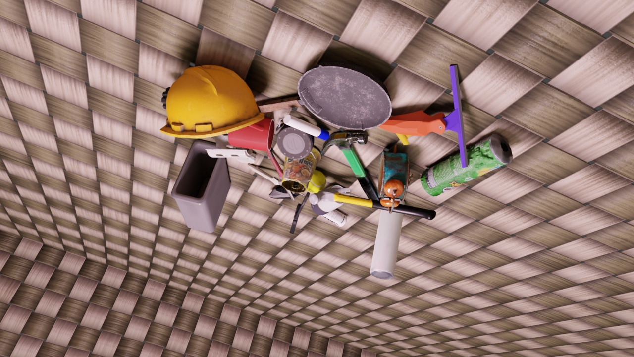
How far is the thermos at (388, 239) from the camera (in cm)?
127.4
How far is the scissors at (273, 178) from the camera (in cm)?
129.9
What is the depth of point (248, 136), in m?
1.06
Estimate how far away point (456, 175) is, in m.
1.01
